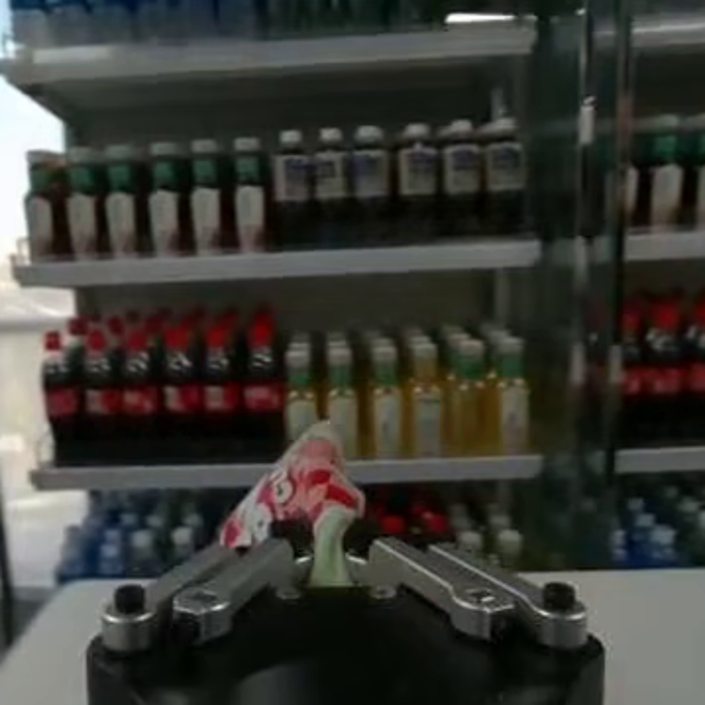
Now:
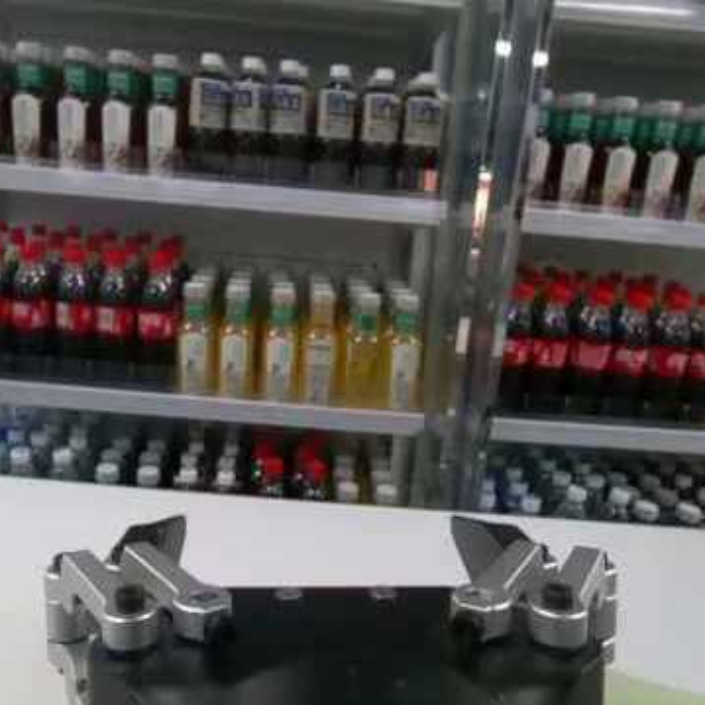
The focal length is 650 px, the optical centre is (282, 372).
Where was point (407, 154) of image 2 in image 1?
[492, 200]
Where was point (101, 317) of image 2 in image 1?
[209, 395]
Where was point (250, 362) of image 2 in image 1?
[358, 423]
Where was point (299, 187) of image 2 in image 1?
[390, 246]
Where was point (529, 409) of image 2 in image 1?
[651, 438]
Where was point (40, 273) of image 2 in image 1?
[145, 360]
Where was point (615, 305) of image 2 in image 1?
out of view
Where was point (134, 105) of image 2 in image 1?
[220, 189]
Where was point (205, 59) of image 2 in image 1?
[284, 137]
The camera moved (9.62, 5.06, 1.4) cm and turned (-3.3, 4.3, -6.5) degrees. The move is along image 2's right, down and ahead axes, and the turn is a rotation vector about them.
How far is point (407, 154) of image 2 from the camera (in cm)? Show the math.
In image 1: (492, 200)
Lens distortion: small
Without the rotation = (492, 200) rotated by (3.3, -4.3, 6.5) degrees = (462, 186)
Parallax in x = 462 − 407 = 55 px
Pixels from centre = 462 − 282 = 180 px
Depth = (focal length × move right − pixels from centre × move ahead) ÷ parallax = (650 × 9.62 − 180 × 1.4) ÷ 55 = (6253 − 252) ÷ 55 = 6001 ÷ 55 = 109.1 cm
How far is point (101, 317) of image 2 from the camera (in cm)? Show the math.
In image 1: (209, 395)
Lens distortion: small
Without the rotation = (209, 395) rotated by (3.3, -4.3, 6.5) degrees = (159, 346)
Parallax in x = 159 − 101 = 58 px
Pixels from centre = 159 − 282 = -123 px
Depth = (focal length × move right − pixels from centre × move ahead) ÷ parallax = (650 × 9.62 − (-123) × 1.4) ÷ 58 = (6253 − (-172.2)) ÷ 58 = 6425.2 ÷ 58 = 110.8 cm
